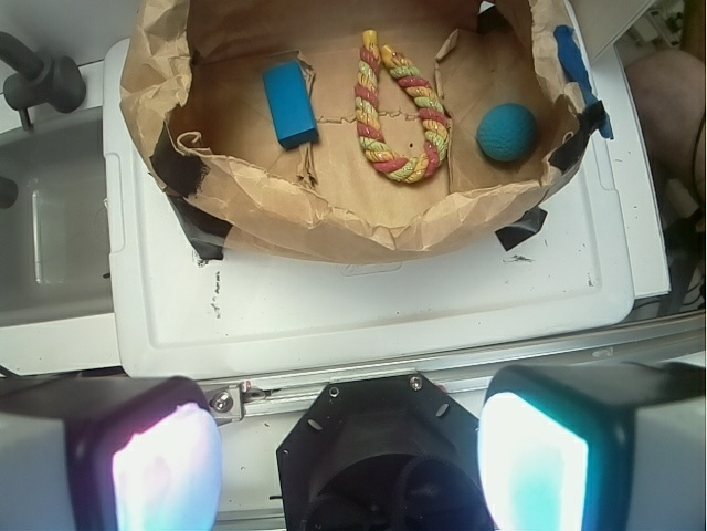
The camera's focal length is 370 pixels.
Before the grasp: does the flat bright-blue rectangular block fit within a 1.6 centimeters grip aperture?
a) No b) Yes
a
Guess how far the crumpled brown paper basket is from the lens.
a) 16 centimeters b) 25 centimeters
a
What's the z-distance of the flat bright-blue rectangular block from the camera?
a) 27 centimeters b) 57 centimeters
a
